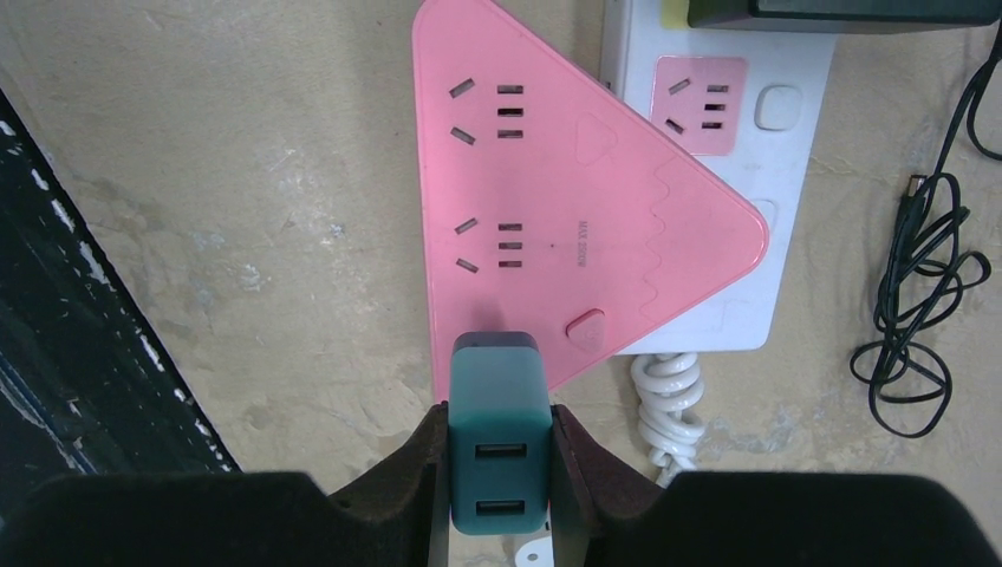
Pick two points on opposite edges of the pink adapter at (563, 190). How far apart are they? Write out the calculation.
Actual span ≈ 9.1 cm
Endpoints: (421, 200), (721, 181)
Span in the image = √((721 - 421)² + (200 - 181)²) = 301 px
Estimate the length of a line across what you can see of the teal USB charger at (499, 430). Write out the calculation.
Actual span ≈ 5.0 cm
Endpoints: (499, 332), (499, 533)
Span in the image = 533 - 332 = 201 px
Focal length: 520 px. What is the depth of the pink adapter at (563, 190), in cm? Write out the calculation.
Depth = focal length × actual span / span in the image = 520 × 9.1 / 301 = 15.7 cm
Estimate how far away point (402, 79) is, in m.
0.195
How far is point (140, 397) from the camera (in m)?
0.241
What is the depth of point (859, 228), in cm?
23.9
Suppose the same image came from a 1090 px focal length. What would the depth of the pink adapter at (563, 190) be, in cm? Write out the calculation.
Depth = focal length × actual span / span in the image = 1090 × 9.1 / 301 = 33.0 cm
